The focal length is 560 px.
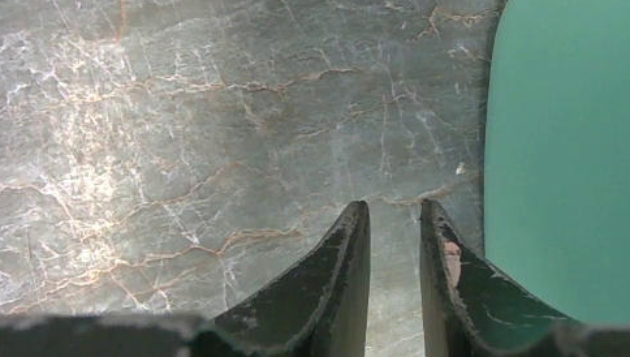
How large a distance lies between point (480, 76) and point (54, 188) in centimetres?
15.7

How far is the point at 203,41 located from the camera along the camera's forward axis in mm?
195

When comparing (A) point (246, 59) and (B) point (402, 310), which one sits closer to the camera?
(A) point (246, 59)

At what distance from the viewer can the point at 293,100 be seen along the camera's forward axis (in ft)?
0.67

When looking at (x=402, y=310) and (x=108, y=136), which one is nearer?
(x=108, y=136)

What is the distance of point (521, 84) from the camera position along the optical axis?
0.20 m

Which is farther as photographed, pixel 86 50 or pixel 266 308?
pixel 86 50

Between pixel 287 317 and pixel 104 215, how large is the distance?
0.460 ft

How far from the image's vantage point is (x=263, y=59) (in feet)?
0.65

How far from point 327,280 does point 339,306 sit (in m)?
0.01

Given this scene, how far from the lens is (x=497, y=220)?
0.22 meters

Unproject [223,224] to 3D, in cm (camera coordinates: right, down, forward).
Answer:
(-3.2, 1.6, 21.1)

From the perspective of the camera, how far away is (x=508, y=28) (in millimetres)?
205

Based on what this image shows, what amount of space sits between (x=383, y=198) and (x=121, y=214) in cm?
9.3

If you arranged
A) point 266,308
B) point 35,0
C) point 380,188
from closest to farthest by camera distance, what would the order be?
point 266,308
point 35,0
point 380,188

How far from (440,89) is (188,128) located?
9.4 centimetres

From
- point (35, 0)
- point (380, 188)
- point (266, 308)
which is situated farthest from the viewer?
point (380, 188)

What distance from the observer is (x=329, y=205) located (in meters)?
0.22

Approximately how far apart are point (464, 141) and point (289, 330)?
0.532 ft

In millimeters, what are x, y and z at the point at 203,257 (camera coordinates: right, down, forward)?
(-39, 28, 213)

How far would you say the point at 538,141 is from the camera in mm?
188

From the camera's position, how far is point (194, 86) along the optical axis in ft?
0.65

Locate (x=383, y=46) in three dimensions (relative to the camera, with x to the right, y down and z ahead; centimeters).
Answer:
(2.6, -4.9, 20.6)
